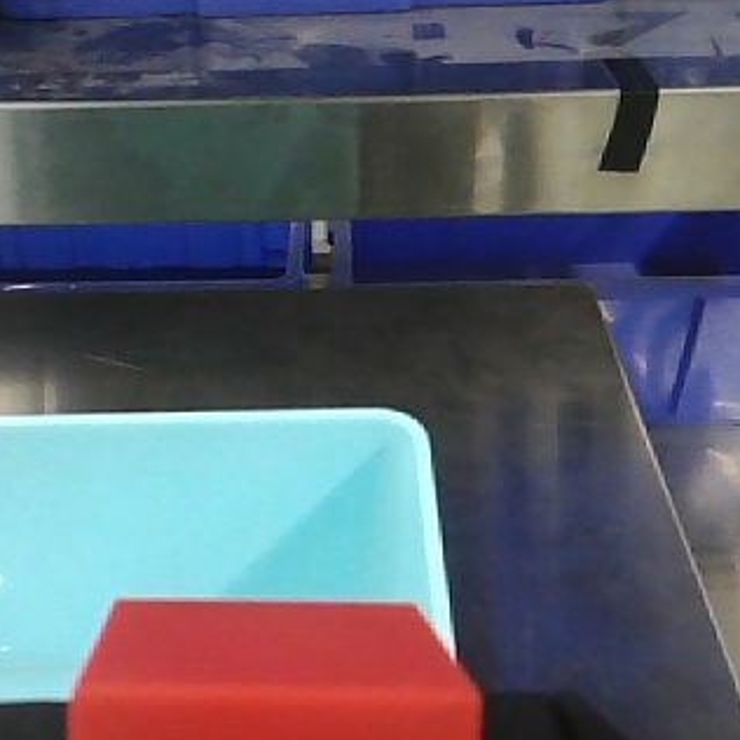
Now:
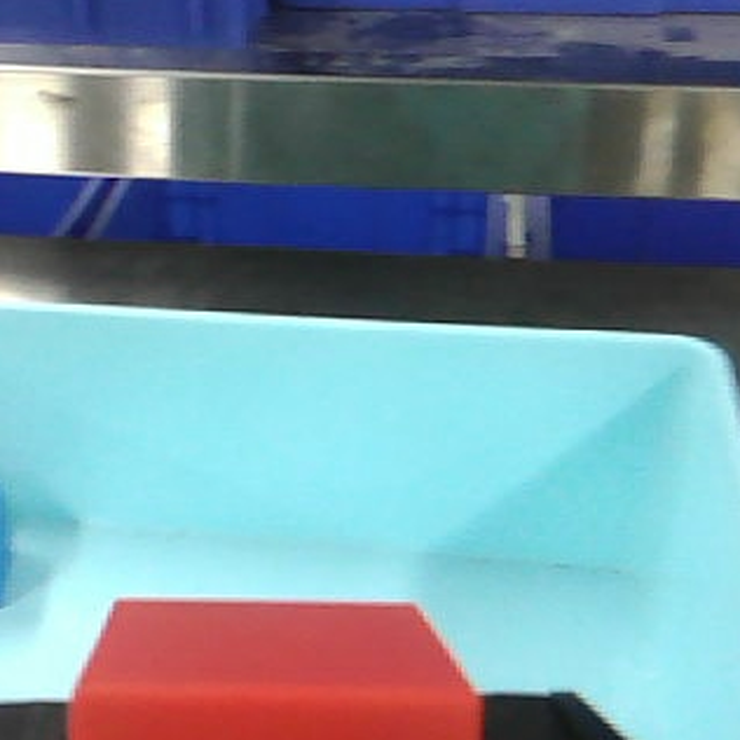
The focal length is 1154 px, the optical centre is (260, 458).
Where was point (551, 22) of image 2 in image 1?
[295, 23]
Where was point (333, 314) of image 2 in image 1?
[65, 369]
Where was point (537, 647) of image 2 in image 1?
out of view
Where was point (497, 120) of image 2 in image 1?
[224, 143]
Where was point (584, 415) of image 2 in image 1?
[292, 502]
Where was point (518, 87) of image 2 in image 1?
[241, 106]
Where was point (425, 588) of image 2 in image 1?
hidden
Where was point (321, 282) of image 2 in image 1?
[55, 330]
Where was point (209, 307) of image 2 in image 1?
out of view
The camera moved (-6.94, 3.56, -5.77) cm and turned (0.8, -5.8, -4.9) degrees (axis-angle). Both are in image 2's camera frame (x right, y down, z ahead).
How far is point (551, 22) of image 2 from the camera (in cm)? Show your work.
Match in image 1: (295, 23)
Lens distortion: small
Corrected for the turn = (295, 23) rotated by (-0.8, 5.8, 4.9) degrees = (449, 47)
Disparity in x = 449 − 551 = -102 px
Pixels from centre = 449 − 260 = 189 px
Depth = (focal length × move right − pixels from centre × move ahead) ÷ disparity = (1154 × (-6.94) − 189 × (-5.77)) ÷ (-102) = (-8008.76 − (-1090.53)) ÷ (-102) = -6918.23 ÷ (-102) = 67.8 cm
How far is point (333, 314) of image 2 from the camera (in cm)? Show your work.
Match in image 1: (65, 369)
Lens distortion: small
Corrected for the turn = (65, 369) rotated by (-0.8, 5.8, 4.9) degrees = (191, 375)
Disparity in x = 191 − 333 = -142 px
Pixels from centre = 191 − 260 = -69 px
Depth = (focal length × move right − pixels from centre × move ahead) ÷ disparity = (1154 × (-6.94) − (-69) × (-5.77)) ÷ (-142) = (-8008.76 − 398.13) ÷ (-142) = -8406.89 ÷ (-142) = 59.2 cm
